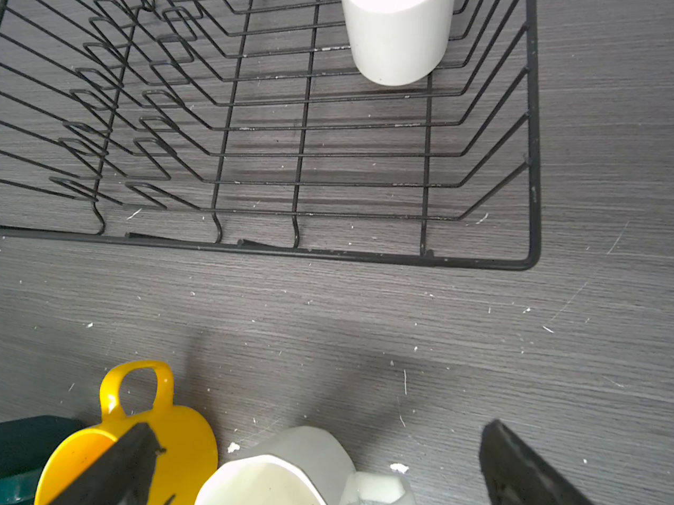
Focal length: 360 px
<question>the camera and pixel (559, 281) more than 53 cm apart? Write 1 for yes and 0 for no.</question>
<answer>0</answer>
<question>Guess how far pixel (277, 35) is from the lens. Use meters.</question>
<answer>The camera is 0.372 m from pixel (277, 35).</answer>
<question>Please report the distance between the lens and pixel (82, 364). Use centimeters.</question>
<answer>I'd estimate 35.0 cm.</answer>
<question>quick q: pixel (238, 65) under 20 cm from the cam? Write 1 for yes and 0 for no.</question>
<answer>0</answer>
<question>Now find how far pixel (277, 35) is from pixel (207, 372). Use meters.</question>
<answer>My estimate is 0.329 m.</answer>
